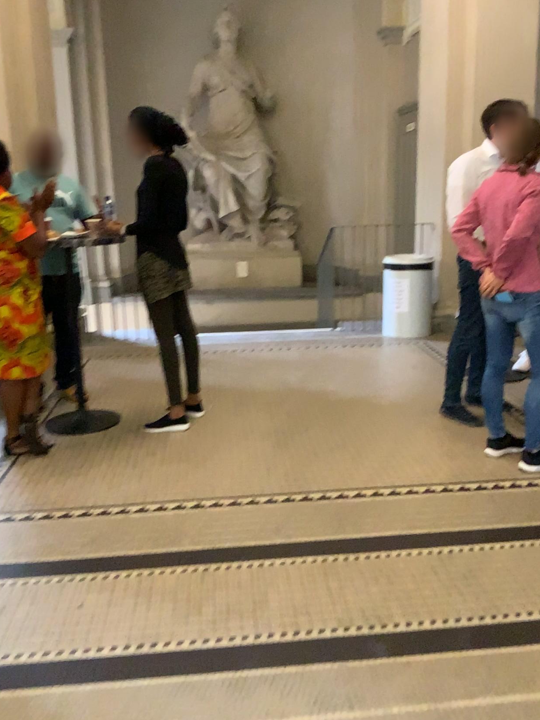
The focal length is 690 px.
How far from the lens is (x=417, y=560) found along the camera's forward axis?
8.53ft

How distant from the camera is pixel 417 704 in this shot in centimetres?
189

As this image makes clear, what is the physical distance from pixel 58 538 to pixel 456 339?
2225 millimetres

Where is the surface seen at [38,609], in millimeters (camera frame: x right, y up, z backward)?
(-770, -833, -2369)

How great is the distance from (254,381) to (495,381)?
1974mm

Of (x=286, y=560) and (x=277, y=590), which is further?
(x=286, y=560)

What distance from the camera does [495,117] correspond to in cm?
373

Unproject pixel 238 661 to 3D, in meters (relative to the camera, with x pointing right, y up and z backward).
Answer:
(-0.09, -0.89, -2.08)

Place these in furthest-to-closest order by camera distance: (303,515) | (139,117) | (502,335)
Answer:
(139,117) > (502,335) > (303,515)

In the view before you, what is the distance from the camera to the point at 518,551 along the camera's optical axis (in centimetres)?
263

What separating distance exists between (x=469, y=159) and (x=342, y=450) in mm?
1701

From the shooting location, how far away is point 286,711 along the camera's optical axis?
6.20ft

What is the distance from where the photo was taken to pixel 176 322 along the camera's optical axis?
3943 millimetres

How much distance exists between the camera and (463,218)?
134 inches

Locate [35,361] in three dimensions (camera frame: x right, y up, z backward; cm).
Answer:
(-121, -1, -363)

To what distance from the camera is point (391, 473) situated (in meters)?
3.38

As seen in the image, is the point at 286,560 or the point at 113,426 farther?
the point at 113,426

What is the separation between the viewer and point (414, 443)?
12.3ft

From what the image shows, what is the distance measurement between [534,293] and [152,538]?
2047mm

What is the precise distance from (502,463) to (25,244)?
2.61 meters

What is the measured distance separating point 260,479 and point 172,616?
1.11m

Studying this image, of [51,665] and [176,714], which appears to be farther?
[51,665]

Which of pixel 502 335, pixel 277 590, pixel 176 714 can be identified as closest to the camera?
pixel 176 714
